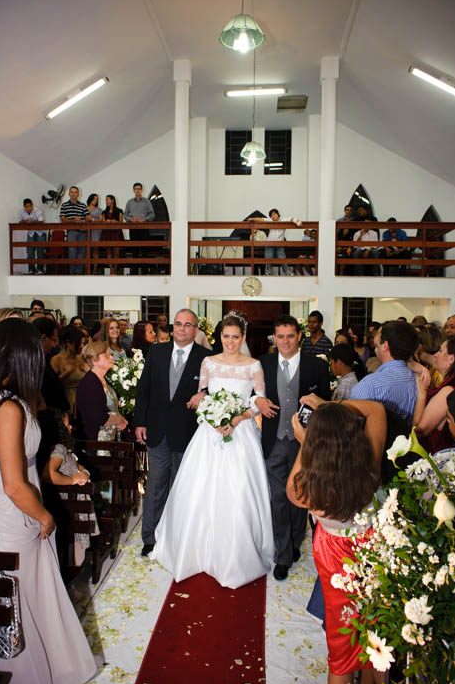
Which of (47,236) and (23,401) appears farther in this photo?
(47,236)

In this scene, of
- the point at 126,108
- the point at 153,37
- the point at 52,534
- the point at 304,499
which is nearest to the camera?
the point at 304,499

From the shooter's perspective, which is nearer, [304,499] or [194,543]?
[304,499]

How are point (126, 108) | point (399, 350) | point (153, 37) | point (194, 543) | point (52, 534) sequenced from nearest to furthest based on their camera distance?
point (52, 534) < point (399, 350) < point (194, 543) < point (153, 37) < point (126, 108)

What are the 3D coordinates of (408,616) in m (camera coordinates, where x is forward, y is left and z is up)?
(1.30, -0.48, -0.72)

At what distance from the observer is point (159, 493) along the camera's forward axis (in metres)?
4.13

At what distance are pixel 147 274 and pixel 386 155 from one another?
792 centimetres

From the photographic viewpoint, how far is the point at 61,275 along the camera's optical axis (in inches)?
442

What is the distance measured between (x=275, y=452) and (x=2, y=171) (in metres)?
9.57

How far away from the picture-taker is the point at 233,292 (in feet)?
36.5

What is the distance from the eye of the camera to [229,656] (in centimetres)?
284

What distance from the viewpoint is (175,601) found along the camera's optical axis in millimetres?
3407

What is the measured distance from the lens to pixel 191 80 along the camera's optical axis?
39.7ft

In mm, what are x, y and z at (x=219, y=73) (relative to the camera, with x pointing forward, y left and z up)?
(11947, 188, 6360)

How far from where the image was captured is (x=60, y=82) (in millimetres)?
9713

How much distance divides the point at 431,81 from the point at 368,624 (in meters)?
10.2

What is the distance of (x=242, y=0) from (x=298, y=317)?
8.53m

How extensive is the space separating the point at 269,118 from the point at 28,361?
13983mm

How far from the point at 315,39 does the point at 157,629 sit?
37.0 feet

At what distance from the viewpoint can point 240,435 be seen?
3.81 m

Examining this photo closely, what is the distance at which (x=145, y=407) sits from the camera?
13.7 feet

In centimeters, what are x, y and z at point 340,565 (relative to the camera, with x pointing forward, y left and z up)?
(221, -50, -99)

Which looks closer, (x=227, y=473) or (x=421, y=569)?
(x=421, y=569)
